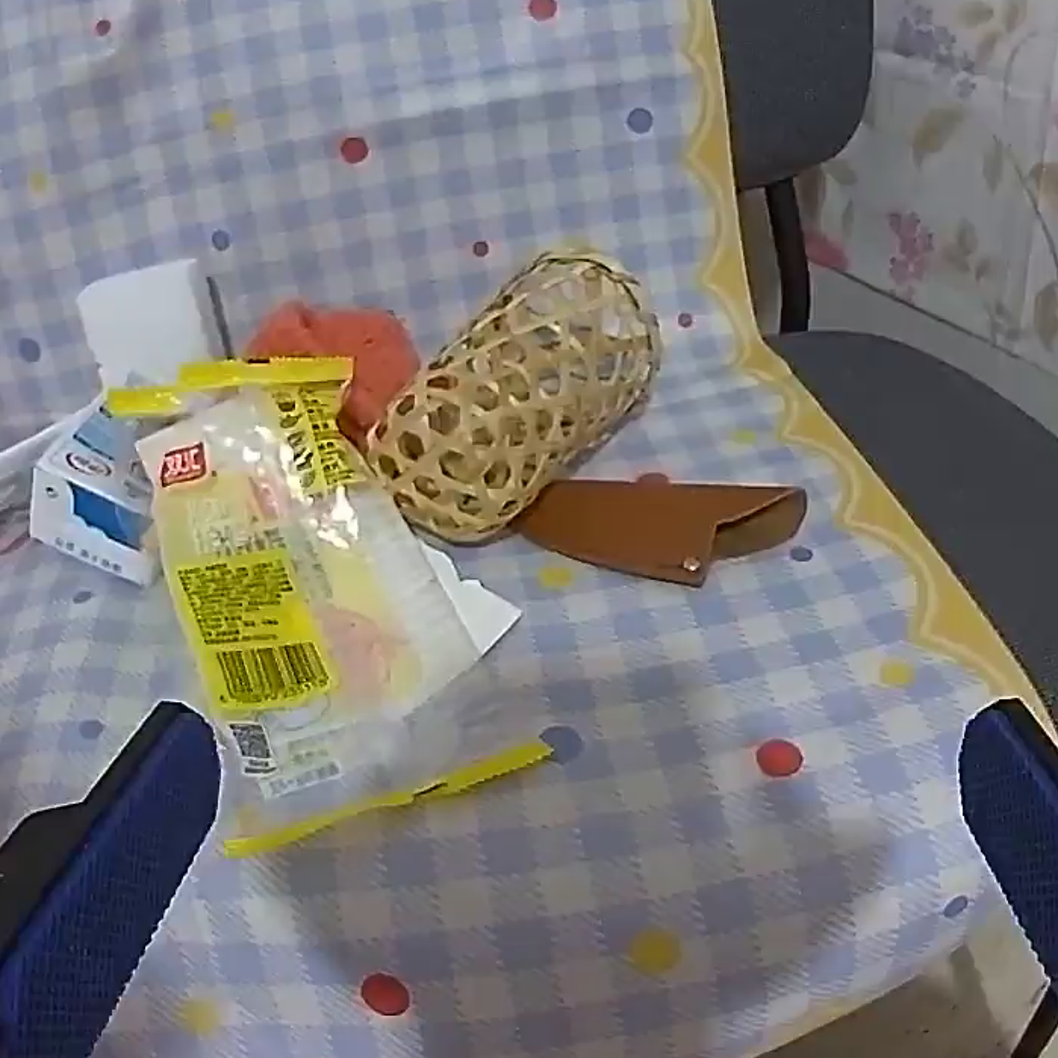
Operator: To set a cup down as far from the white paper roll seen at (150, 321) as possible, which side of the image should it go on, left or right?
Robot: Right.
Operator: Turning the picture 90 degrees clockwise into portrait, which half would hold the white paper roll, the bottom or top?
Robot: Top.
